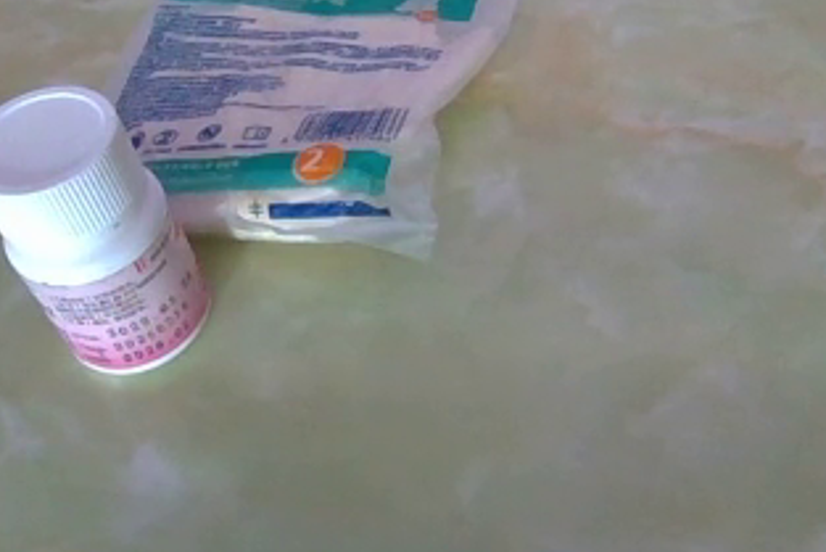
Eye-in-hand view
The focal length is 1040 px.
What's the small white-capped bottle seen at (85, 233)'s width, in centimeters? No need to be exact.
3
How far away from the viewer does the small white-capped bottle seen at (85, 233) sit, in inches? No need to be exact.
7
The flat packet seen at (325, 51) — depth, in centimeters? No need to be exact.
24
